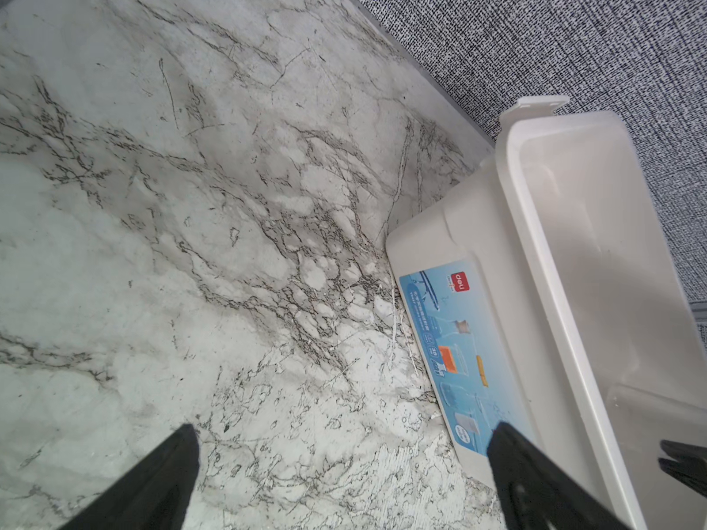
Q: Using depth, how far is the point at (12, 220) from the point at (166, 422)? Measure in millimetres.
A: 164 millimetres.
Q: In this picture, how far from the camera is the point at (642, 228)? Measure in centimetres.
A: 31.8 centimetres.
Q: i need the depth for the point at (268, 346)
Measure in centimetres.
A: 25.9 centimetres.
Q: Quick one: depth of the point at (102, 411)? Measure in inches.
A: 7.6 inches.
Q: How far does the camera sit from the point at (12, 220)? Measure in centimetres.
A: 18.9 centimetres.
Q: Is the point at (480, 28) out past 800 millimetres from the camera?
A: No.
